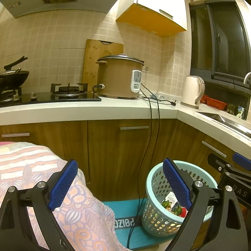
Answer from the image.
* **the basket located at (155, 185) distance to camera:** 41.8 centimetres
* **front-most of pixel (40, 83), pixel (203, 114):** Pixel (203, 114)
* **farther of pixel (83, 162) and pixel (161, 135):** Pixel (161, 135)
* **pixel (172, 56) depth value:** 93.1 centimetres
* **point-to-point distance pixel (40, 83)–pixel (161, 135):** 94.8 centimetres
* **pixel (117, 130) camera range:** 49.0 centimetres
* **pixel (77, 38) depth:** 70.5 centimetres
